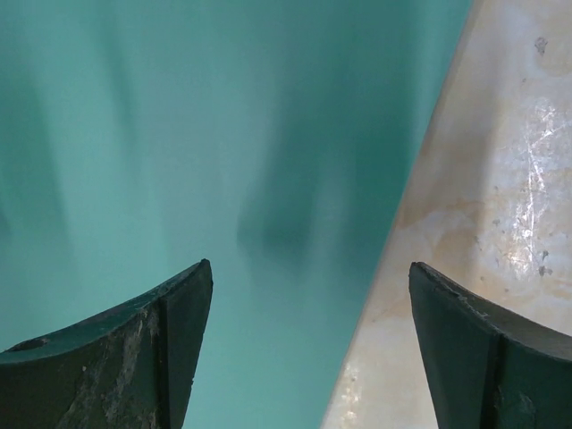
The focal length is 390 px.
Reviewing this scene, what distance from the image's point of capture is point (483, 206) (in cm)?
14.3

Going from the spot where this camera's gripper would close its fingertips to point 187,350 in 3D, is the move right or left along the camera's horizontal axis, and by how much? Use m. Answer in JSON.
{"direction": "left", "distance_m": 0.040}

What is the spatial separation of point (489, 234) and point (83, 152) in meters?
0.192

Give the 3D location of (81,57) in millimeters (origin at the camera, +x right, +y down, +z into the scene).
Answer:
(-92, -71, 183)

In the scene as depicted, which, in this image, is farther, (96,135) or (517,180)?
(96,135)

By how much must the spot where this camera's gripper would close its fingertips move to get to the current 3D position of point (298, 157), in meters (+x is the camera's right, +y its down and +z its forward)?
(-0.004, -0.045, 0.013)

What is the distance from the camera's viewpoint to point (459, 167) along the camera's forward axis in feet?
0.464

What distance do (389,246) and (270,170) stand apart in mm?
60

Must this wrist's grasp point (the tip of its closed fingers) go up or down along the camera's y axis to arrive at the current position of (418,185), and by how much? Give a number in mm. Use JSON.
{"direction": "up", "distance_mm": 33}

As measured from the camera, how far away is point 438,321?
0.366 ft

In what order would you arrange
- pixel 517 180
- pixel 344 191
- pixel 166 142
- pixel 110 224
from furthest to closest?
1. pixel 110 224
2. pixel 166 142
3. pixel 344 191
4. pixel 517 180

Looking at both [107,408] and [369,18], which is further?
[369,18]

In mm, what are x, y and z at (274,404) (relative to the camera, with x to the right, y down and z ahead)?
(-6, 103, 210)

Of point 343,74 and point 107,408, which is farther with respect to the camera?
point 343,74

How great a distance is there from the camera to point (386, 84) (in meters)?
0.141

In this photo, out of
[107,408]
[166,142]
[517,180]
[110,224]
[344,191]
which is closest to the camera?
[107,408]

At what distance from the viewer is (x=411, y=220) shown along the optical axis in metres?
0.154

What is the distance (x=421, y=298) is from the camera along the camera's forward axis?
131 millimetres

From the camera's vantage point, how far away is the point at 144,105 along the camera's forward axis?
0.181m

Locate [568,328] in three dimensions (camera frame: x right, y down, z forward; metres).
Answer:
(0.114, 0.046, 0.145)

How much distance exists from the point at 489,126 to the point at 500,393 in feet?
0.316

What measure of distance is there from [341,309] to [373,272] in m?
0.025

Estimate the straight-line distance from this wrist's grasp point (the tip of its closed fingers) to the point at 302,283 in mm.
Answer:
33

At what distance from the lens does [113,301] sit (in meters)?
0.225

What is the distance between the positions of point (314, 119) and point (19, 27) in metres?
0.147

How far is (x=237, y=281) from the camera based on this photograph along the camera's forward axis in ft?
0.631

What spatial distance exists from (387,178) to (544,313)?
0.084 metres
